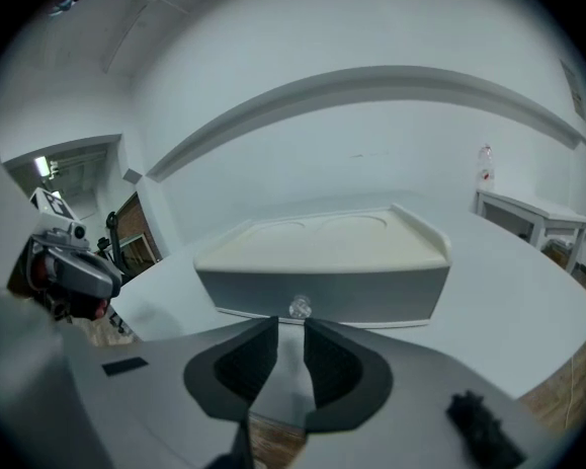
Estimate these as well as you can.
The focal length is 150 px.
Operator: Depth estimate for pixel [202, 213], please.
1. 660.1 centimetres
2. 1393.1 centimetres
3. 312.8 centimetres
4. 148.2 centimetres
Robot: 4.
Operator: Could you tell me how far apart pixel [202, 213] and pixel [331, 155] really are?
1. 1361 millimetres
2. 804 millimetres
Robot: 1.
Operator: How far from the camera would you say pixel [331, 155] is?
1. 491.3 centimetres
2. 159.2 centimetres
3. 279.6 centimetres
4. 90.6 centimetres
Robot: 4.
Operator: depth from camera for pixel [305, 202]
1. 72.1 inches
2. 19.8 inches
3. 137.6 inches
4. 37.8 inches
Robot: 4.
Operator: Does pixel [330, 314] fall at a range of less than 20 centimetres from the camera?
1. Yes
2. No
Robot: 1.
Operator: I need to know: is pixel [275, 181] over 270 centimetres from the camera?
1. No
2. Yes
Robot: 1.
